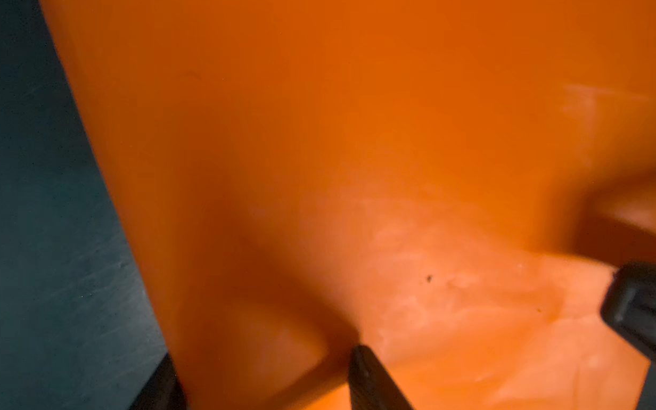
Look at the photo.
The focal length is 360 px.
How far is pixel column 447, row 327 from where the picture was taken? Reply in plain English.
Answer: The distance between the lens and pixel column 447, row 327 is 99 mm.
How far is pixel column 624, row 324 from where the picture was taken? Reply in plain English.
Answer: The distance between the lens and pixel column 624, row 324 is 111 mm.
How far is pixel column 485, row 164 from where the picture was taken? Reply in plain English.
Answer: The distance between the lens and pixel column 485, row 164 is 87 mm.
